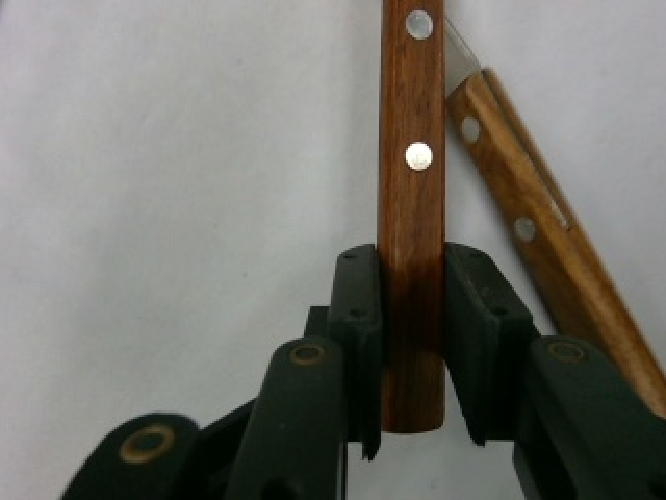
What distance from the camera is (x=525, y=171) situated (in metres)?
0.10

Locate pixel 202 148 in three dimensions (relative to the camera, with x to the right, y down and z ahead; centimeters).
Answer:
(-3.5, -2.7, 12.6)

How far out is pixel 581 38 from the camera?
4.37 inches

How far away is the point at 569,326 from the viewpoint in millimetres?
109

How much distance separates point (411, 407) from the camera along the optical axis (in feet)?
0.29

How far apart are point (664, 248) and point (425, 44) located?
0.08m

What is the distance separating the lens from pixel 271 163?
123 millimetres

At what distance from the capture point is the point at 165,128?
0.419 ft

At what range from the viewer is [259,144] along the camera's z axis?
0.12m

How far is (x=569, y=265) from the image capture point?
0.339 ft

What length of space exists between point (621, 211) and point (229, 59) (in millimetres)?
111

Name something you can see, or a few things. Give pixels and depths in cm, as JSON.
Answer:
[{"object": "knife", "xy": [411, 209], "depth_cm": 8.5}]

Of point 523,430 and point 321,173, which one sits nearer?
point 523,430

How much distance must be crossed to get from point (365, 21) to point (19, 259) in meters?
0.12

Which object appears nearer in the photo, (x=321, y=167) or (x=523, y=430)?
(x=523, y=430)

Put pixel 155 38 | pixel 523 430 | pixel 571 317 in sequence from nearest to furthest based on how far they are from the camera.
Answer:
1. pixel 523 430
2. pixel 571 317
3. pixel 155 38

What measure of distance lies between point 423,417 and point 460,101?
7.3 centimetres

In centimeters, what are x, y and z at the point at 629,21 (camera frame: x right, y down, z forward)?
(7.6, -5.9, 10.9)
